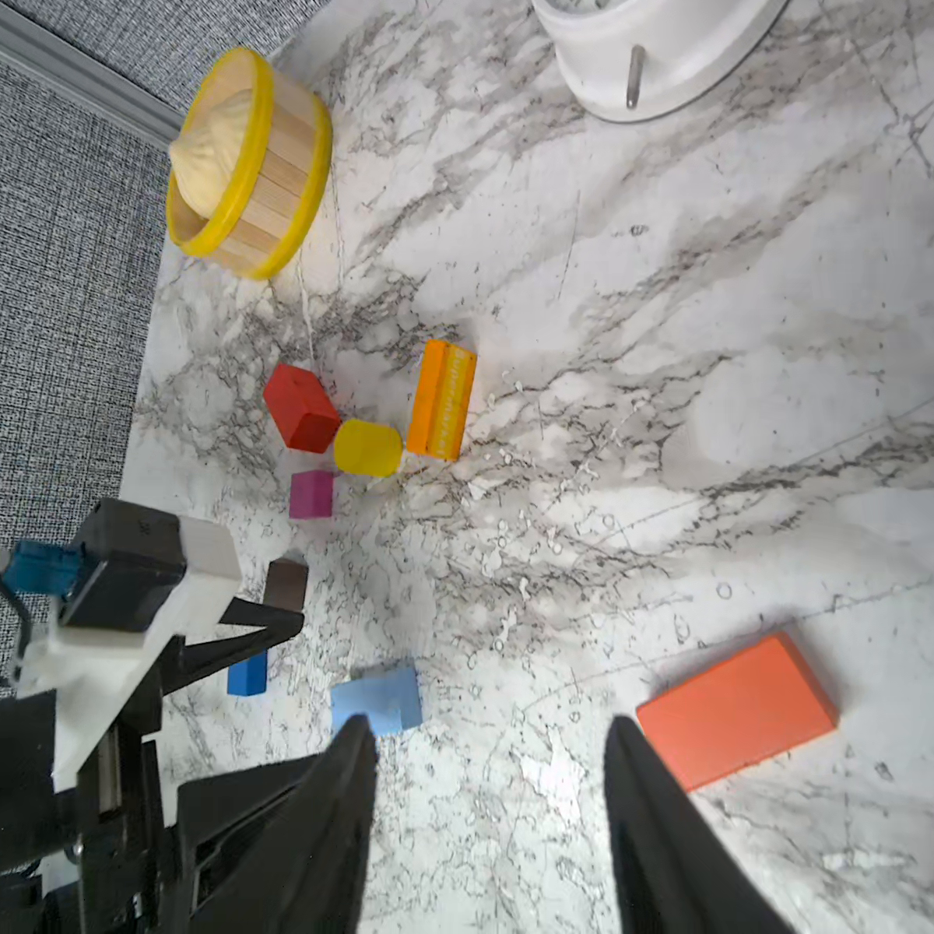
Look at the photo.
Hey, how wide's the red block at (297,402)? 3.9 cm
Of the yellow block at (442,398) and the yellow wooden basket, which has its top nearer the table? The yellow block
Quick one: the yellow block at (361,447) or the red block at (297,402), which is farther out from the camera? The red block
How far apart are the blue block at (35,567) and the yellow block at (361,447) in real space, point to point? 16.1 cm
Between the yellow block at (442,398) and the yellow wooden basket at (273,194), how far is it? 25.1 cm
